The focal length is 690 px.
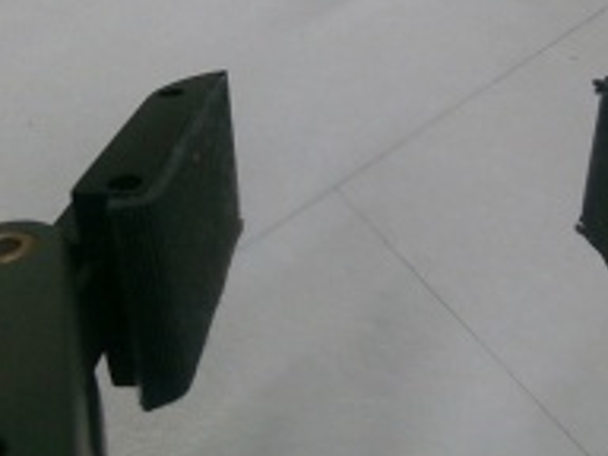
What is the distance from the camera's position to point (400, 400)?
0.157 meters

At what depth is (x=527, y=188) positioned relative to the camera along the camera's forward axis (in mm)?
187

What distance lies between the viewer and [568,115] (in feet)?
0.658

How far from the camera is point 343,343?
163 mm

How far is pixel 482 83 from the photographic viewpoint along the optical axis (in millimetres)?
205

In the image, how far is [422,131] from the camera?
0.194 metres

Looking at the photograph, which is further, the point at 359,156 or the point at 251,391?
the point at 359,156

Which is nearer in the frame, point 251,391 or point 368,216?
point 251,391

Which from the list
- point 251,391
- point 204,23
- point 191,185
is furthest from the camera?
point 204,23

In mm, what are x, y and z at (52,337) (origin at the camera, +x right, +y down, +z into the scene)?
(-23, 10, 68)

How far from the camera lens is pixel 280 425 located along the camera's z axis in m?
0.153

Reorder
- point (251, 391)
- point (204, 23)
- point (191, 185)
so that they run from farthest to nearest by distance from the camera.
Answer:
point (204, 23) > point (251, 391) > point (191, 185)

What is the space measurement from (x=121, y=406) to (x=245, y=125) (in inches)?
3.17

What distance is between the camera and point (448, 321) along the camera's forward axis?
167 mm

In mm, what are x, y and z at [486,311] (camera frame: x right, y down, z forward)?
(45, 21, 168)

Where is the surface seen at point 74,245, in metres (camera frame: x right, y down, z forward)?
(-0.027, 0.002, 0.085)

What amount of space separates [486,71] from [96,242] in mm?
156

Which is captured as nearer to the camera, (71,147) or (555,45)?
(71,147)

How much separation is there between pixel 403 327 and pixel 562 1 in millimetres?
134

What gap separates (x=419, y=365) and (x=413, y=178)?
52mm

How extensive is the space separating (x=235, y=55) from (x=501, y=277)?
0.329ft

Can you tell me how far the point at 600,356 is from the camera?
0.164 metres

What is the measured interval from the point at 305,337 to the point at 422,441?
35mm
